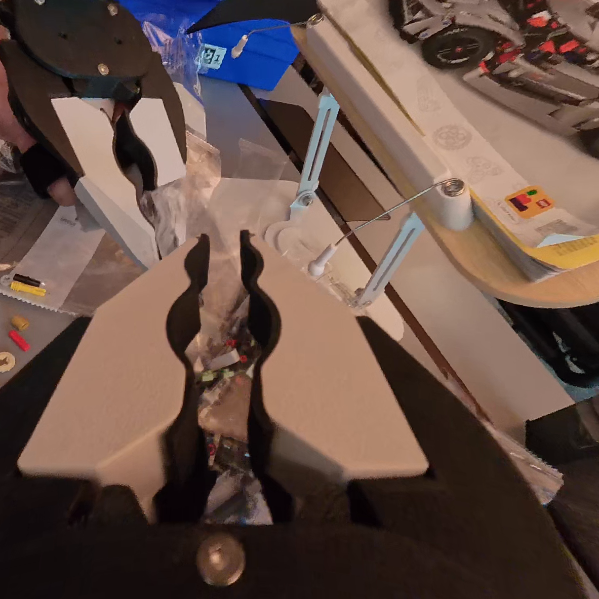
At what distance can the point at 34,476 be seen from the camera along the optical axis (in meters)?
0.057

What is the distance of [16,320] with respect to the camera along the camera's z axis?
228mm

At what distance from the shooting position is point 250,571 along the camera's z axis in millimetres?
50

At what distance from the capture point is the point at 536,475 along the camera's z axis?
28.6 cm

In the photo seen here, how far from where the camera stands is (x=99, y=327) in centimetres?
8.4

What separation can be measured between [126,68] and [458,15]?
0.720ft

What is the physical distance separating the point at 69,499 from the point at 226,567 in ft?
0.079

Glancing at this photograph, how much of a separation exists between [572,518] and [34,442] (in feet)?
1.449

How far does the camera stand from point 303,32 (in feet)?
1.127

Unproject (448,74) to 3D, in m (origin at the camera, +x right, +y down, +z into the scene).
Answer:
(0.088, -0.143, 0.271)

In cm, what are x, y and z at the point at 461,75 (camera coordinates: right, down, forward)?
(9.4, -14.1, 27.0)

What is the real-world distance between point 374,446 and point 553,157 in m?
0.229

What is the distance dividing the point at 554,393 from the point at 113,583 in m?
0.564

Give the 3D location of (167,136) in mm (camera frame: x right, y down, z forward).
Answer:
(-77, -92, 214)

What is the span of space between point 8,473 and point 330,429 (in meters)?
0.052

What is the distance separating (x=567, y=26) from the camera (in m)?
0.267

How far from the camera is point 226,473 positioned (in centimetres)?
23.0

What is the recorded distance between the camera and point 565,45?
263 millimetres
